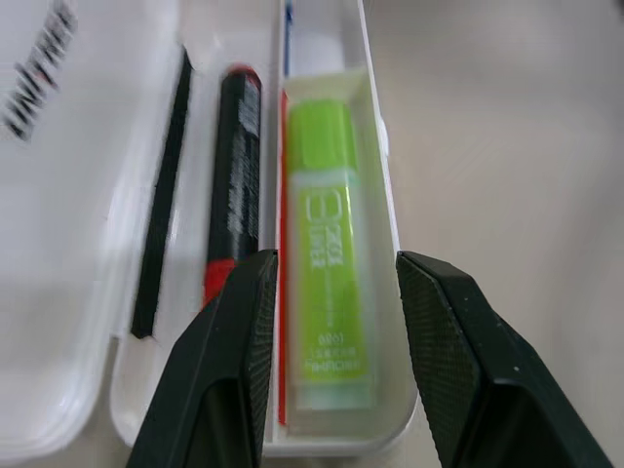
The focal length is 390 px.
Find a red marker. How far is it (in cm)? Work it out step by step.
Position in the image: (231, 186)
Edge pixels: (213, 184), (259, 188)
Size in the image = √((259 − 213)² + (188 − 184)²) = 46 px
Actual size ≈ 1.6 cm
Distance from the camera = focal length × actual size / size in the image = 390 × 1.6 / 46 = 13.6 cm
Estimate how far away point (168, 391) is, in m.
0.059
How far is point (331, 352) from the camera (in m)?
0.105
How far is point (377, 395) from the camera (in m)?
0.101
